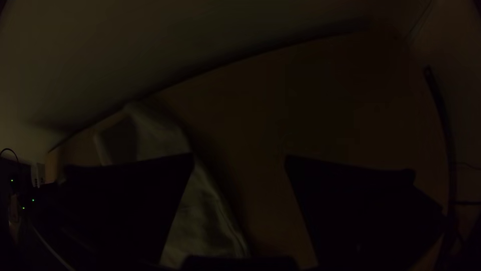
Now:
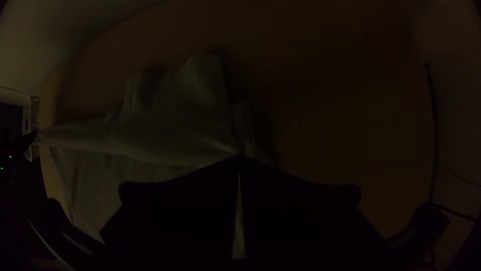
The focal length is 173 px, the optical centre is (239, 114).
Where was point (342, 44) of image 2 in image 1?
[348, 141]
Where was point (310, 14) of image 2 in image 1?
[306, 106]
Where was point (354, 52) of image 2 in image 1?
[363, 146]
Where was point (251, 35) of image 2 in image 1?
[235, 155]
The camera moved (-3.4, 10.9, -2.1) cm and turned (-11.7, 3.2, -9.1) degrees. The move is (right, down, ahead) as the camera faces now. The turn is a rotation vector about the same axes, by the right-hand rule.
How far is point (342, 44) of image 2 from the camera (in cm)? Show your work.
In image 1: (348, 141)
Lens distortion: too large to triangulate
Depth by eye ≈ 19.2 cm
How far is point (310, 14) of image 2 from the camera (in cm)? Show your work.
In image 1: (306, 106)
Lens distortion: too large to triangulate
Depth by eye ≈ 20.2 cm
